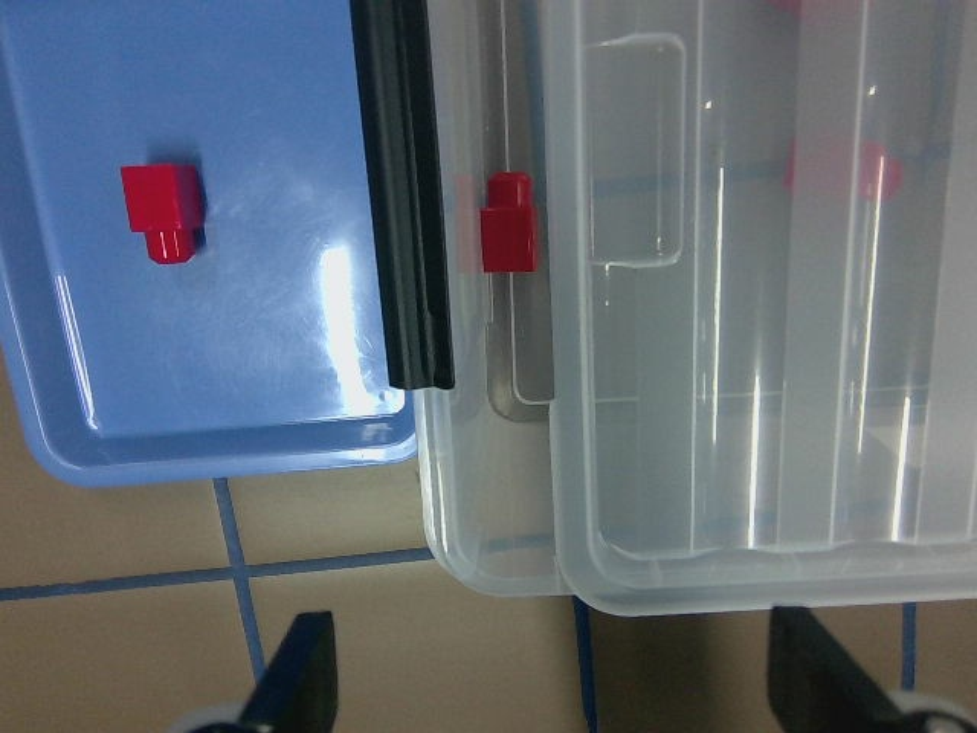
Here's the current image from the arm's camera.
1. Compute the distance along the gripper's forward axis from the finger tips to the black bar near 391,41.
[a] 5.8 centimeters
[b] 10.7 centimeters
b
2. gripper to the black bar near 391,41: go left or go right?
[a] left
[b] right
a
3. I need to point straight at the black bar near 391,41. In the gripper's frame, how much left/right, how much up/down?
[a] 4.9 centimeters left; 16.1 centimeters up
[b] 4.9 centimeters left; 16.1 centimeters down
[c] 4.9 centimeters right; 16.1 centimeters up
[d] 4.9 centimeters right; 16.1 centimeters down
a
